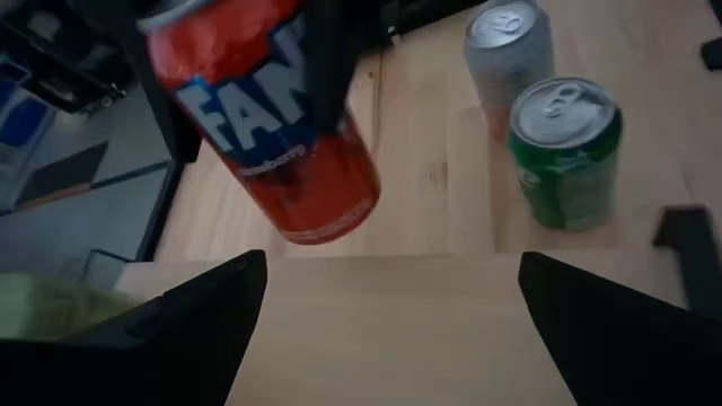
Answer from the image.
**Question:** Calling sorted(objects, key=lambda o: o.y) on pixel coordinates with y pointing down, which is first, the red can at (223,43) or the green can at (565,137)?
A: the green can B: the red can
**Answer:** B: the red can

**Question:** To stretch a string straight from the camera to one object, which needs the shorter string, the green can at (565,137) or the red can at (223,43)?
A: the green can B: the red can
**Answer:** B: the red can

**Question:** Suppose the lens is sharp at the distance of the red can at (223,43). Is the green can at (565,137) blurry from being behind the focus or in front of the focus?
A: in front of the focus B: behind the focus
**Answer:** B: behind the focus

**Question:** Does nudging the green can at (565,137) toward the left edge of the picture mean closing in on the red can at (223,43) sideways?
A: yes B: no
**Answer:** A: yes

**Question:** Discarding the one that sits higher in the picture, which of the green can at (565,137) or the red can at (223,43) is kept?
A: the green can B: the red can
**Answer:** A: the green can

